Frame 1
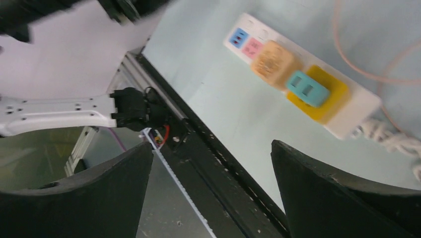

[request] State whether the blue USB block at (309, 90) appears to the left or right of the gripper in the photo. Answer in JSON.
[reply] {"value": "right"}
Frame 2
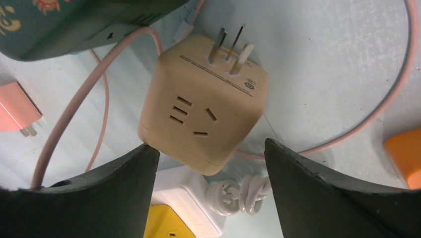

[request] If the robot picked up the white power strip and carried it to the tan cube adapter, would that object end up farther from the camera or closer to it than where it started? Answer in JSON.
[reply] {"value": "closer"}
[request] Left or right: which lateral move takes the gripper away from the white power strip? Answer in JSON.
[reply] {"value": "right"}
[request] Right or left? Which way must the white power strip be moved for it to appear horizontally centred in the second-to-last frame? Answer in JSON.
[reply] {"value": "left"}
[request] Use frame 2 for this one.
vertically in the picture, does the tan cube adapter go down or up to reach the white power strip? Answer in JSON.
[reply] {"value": "down"}
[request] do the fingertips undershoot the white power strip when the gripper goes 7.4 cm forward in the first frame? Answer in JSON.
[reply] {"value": true}
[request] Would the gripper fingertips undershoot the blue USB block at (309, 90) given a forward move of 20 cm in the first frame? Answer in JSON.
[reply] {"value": false}
